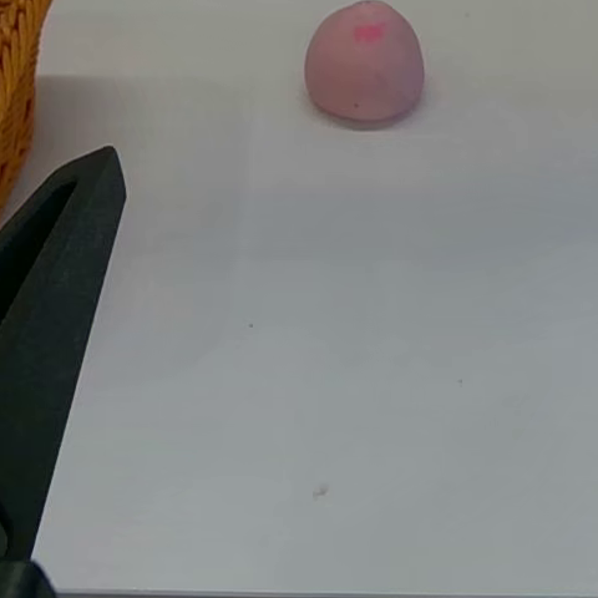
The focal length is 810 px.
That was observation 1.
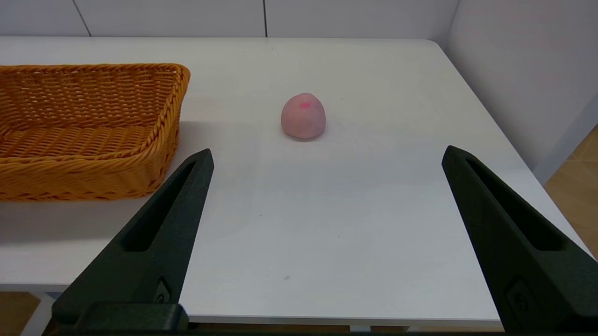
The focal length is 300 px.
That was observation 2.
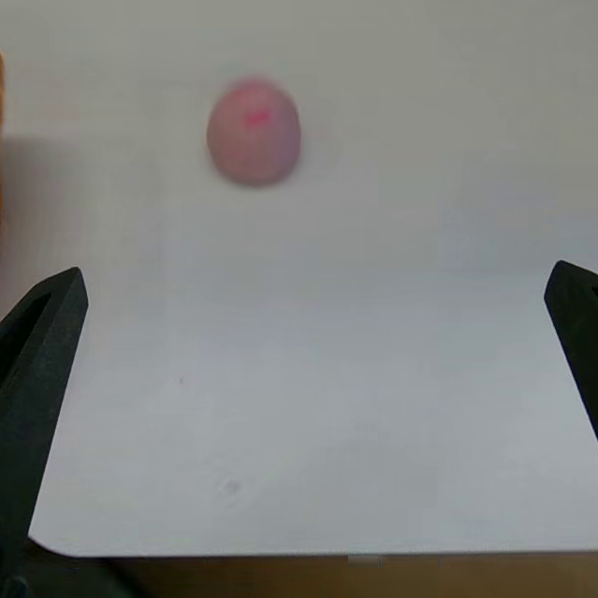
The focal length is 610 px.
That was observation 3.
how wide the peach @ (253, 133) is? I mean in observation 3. approx. 5.9 cm
